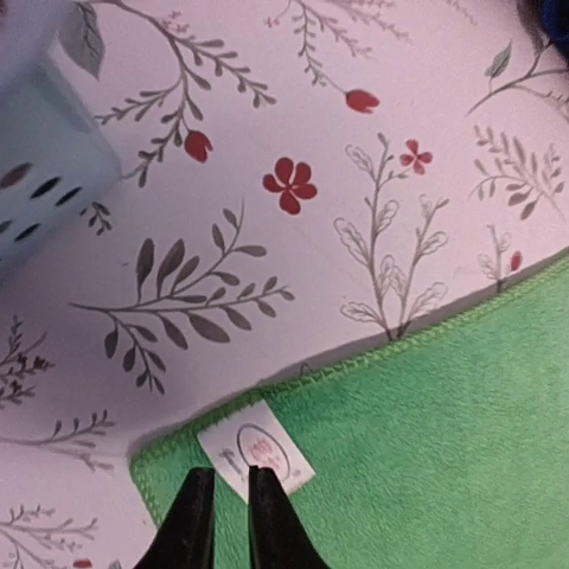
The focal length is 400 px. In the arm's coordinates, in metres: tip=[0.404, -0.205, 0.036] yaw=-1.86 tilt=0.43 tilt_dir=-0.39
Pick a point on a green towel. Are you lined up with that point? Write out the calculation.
Green towel: at (456, 443)
Where the gripper would land: (228, 439)
Error right in the picture ≈ 0.085 m
Error up in the picture ≈ -0.011 m
Picture right, in the arm's axes = (cos(yaw), sin(yaw)) = (cos(-1.86), sin(-1.86)) = (-0.285, -0.958)
Picture up, in the arm's axes = (-sin(yaw), cos(yaw)) = (0.958, -0.285)
Move = error right · picture right + error up · picture up = 0.085 · (-0.285, -0.958) + (-0.011) · (0.958, -0.285) = (-0.035, -0.078) m
Goal = tip + move = (0.404, -0.205) + (-0.035, -0.078) = (0.369, -0.283) m
Length of the move = √((-0.035)² + (-0.078)²) = 0.085 m
Lined up (within 0.02 m)? 0.085 ≥ 0.02, so no
